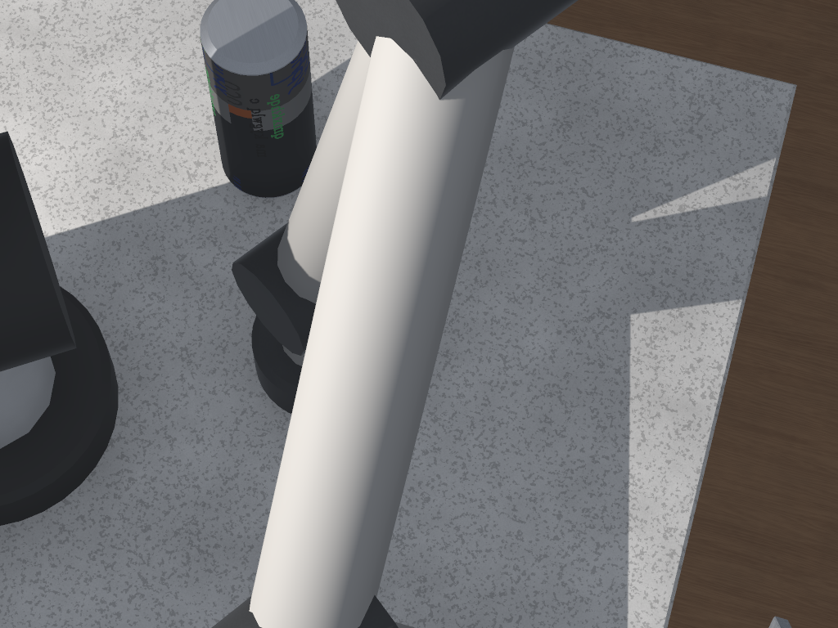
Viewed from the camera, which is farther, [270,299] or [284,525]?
[270,299]

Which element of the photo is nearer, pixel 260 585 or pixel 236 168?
pixel 260 585

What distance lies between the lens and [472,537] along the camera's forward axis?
37.39 inches

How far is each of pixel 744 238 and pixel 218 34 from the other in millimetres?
311

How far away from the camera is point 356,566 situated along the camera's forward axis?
614 mm

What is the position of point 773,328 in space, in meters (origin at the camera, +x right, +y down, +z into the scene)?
(0.349, 0.014, 1.839)

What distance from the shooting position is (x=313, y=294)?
2.807ft

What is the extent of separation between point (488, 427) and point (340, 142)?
327 mm

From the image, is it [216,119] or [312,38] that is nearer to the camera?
[216,119]

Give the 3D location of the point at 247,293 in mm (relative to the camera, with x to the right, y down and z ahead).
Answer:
(-83, -10, 901)

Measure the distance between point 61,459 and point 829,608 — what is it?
986 mm

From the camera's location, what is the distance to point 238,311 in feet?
3.289

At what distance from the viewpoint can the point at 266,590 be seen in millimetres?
624

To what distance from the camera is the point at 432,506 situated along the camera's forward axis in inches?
37.66

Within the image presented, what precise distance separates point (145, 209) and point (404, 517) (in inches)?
8.98

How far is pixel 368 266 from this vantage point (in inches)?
22.54

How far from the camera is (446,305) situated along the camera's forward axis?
59.0cm

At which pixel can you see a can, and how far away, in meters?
[260, 92], 0.928 meters
